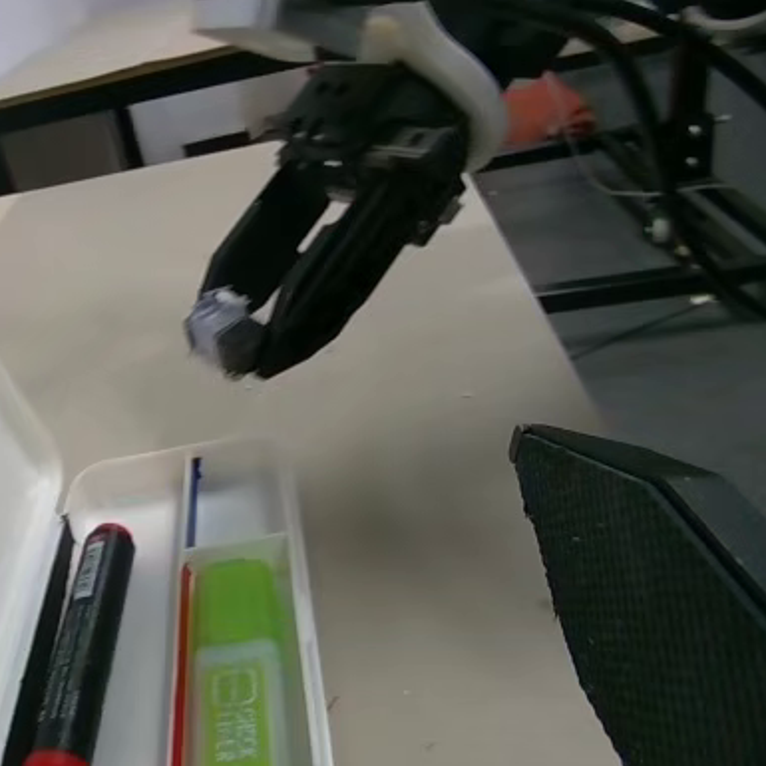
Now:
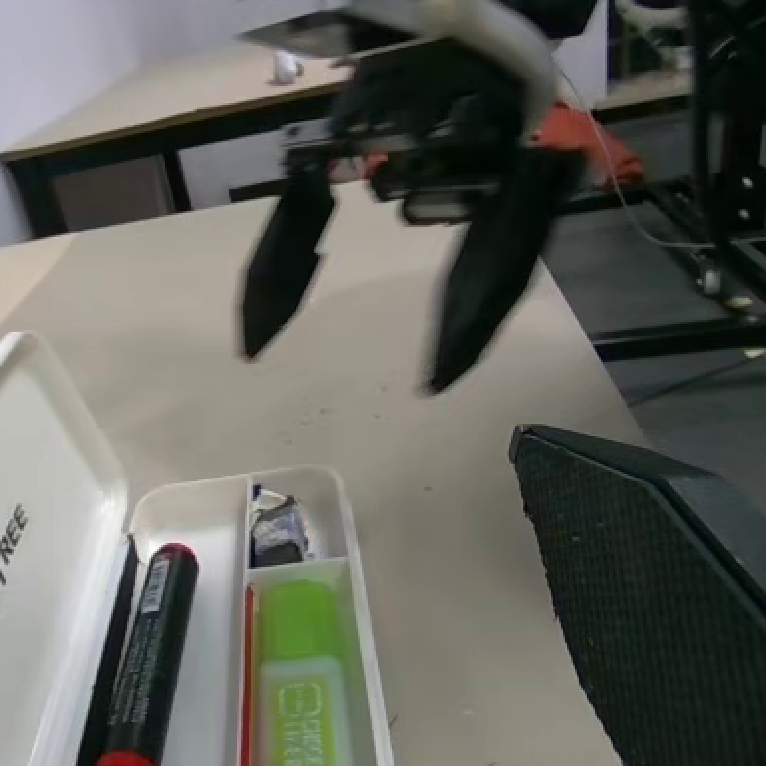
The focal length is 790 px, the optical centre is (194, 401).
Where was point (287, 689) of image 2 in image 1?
[222, 676]
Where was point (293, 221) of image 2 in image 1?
moved
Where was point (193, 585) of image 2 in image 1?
[129, 568]
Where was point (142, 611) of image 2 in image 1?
[74, 597]
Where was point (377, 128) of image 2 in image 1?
moved
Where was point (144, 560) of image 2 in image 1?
[79, 540]
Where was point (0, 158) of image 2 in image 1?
out of view
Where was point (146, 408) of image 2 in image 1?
[85, 379]
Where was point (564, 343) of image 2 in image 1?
[510, 301]
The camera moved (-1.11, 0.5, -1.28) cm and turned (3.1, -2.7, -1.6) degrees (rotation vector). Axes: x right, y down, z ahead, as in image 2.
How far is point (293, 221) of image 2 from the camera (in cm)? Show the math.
In image 1: it moved, so can't triangulate
Estimated depth ~ 28.1 cm
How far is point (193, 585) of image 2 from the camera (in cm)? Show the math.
In image 1: (129, 568)
Lens distortion: small
Without the rotation = (129, 568) rotated by (-3.1, 2.7, 1.6) degrees = (160, 611)
Parallax in x = 160 - 193 = -33 px
Pixels from centre = 160 - 194 = -34 px
Depth = (focal length * move right - pixels from centre * move ahead) / parallax = (790 * (-1.11) - (-34) * (-1.28)) / (-33) = (-876.9 - 43.52) / (-33) = -920.42 / (-33) = 27.9 cm
